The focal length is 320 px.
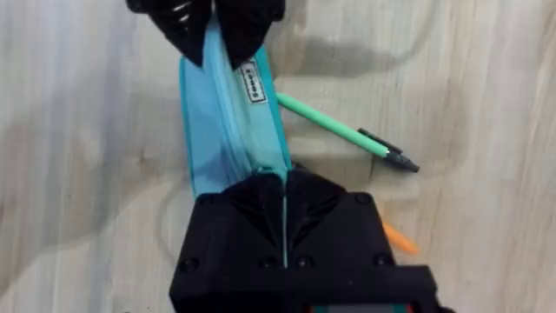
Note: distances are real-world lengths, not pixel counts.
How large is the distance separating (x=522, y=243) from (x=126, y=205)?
0.369m

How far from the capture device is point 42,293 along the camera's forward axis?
0.297 meters

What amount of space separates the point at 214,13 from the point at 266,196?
11.6 cm

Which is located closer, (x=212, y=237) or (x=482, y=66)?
(x=212, y=237)

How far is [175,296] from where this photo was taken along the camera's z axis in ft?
0.365

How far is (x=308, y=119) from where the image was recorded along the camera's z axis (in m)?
0.284

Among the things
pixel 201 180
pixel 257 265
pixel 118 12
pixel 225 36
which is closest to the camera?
pixel 257 265

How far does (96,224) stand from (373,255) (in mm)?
269

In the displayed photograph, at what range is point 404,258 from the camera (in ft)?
0.968

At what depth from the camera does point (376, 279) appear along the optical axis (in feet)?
0.358

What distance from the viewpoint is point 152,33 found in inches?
11.22

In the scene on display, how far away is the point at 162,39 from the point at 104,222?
0.176 metres

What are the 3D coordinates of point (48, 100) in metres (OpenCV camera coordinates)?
(-0.212, -0.047, 0.288)

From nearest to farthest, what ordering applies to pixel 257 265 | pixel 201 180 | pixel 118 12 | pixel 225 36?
pixel 257 265 → pixel 225 36 → pixel 201 180 → pixel 118 12

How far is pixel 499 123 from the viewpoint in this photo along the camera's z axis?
0.947ft

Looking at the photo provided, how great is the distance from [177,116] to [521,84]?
0.313m

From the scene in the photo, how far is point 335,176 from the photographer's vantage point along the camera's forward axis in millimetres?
291

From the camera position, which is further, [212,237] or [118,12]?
[118,12]

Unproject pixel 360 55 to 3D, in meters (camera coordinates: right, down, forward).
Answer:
(0.070, -0.087, 0.285)

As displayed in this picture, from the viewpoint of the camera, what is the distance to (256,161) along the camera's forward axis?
0.202 metres

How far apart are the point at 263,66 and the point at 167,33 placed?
0.072 metres

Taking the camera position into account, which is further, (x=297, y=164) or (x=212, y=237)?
(x=297, y=164)

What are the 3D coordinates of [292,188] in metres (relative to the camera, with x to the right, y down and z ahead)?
(0.006, 0.020, 0.178)
